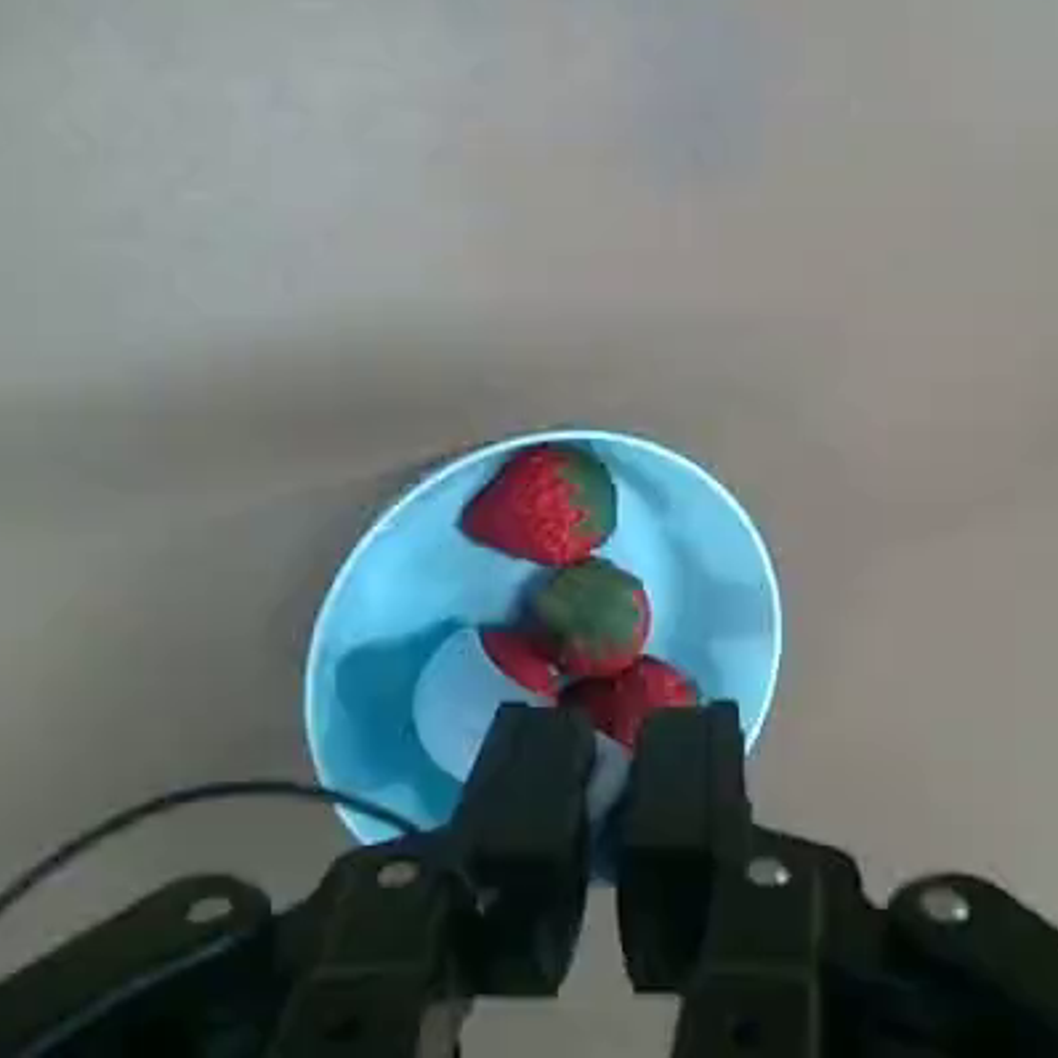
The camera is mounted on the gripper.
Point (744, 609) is 4.0 centimeters above the tabletop.
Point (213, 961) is 19.1 centimeters above the tabletop.
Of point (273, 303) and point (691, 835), point (273, 303) is lower.
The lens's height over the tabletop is 28.2 centimeters.
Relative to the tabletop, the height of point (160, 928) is 18.7 centimeters.
